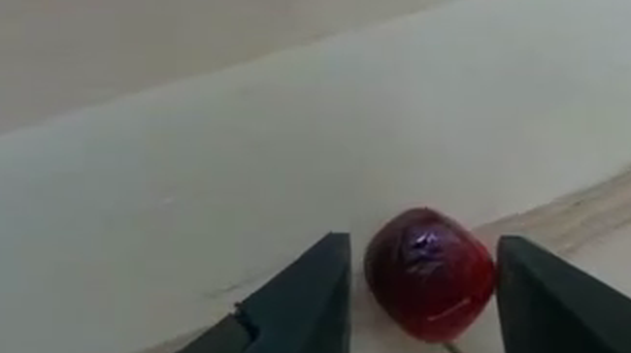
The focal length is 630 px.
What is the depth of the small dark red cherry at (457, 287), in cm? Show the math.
True span ≈ 2.0 cm
Edge pixels: (422, 341), (484, 247)
Span in the image = √((484 − 422)² + (341 − 247)²) = 113 px
Distance from the camera = focal length × true span / span in the image = 630 × 2.0 / 113 = 11.2 cm
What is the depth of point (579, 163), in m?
0.13
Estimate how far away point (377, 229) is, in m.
0.12
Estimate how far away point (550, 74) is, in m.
0.13
